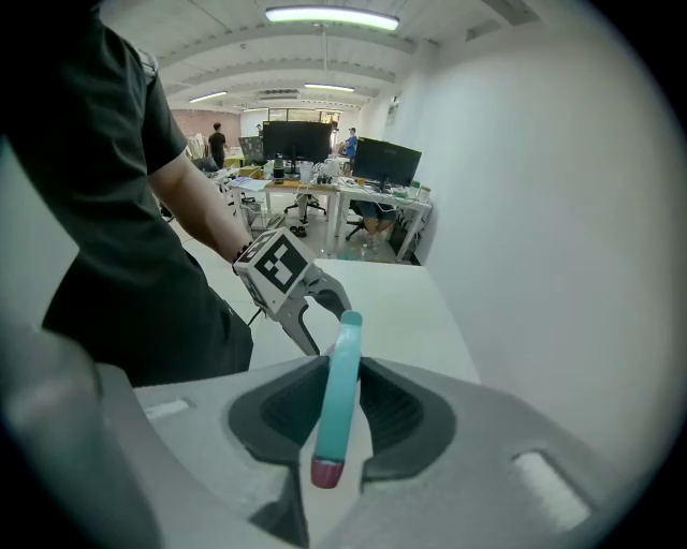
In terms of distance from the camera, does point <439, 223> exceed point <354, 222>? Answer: No.
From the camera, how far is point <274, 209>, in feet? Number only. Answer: 7.7
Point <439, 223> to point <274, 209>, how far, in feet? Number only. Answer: 7.6
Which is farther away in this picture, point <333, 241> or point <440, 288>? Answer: point <333, 241>
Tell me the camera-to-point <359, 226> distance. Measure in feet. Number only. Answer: 6.8
